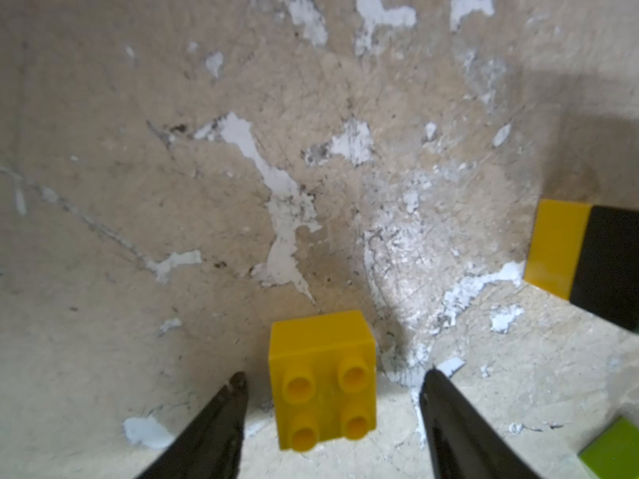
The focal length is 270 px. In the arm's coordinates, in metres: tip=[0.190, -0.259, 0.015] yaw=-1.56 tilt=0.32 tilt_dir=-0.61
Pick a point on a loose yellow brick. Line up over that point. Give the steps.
Loose yellow brick: pixel (321, 381)
Where the gripper would land: (341, 387)
Gap right in the picture ≈ -0.009 m
Gap up in the picture ≈ 0.014 m
Picture right, in the arm's axes = (cos(yaw), sin(yaw)) = (cos(-1.56), sin(-1.56)) = (0.011, -1.000)
Picture up, in the arm's axes = (-sin(yaw), cos(yaw)) = (1.000, 0.011)
Move = gap right × picture right + gap up × picture up = -0.009 × (0.011, -1.000) + 0.014 × (1.000, 0.011) = (0.014, 0.009) m
Target = tip + move = (0.190, -0.259) + (0.014, 0.009) = (0.204, -0.250) m
Distance to move = √(0.014² + 0.009²) = 0.017 m
Lined up already (within 0.02 m)? 0.017 < 0.02, so yes
